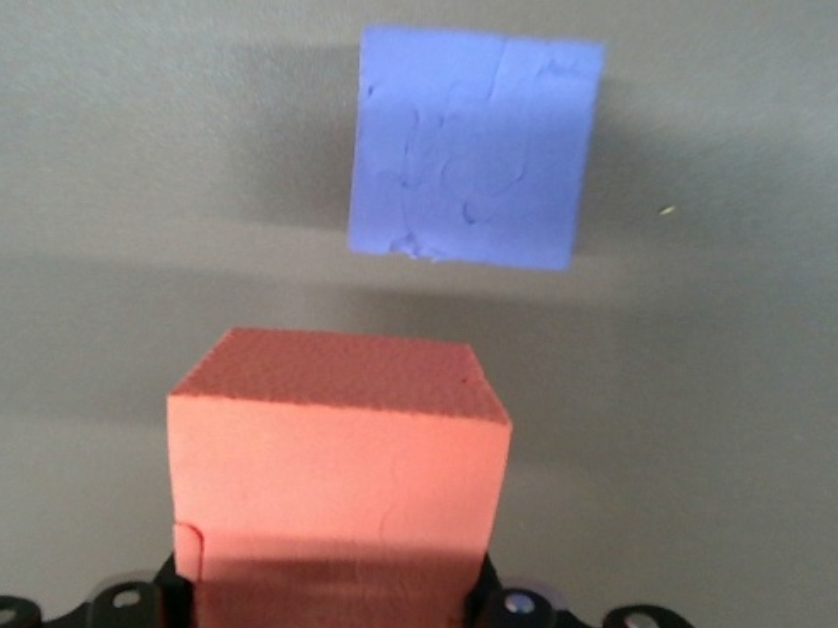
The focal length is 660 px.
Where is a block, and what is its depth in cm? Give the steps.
Position in the image: (336, 462)
Endpoints: (176, 522), (492, 524)
Span in pixels = √((492 − 176)² + (524 − 522)²) = 316 px
True span ≈ 5.7 cm
Distance from the camera = focal length × true span ÷ span in pixels = 660 × 5.7 ÷ 316 = 11.9 cm
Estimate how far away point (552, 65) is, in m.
0.168
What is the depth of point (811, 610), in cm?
28.3
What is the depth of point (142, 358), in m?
0.254
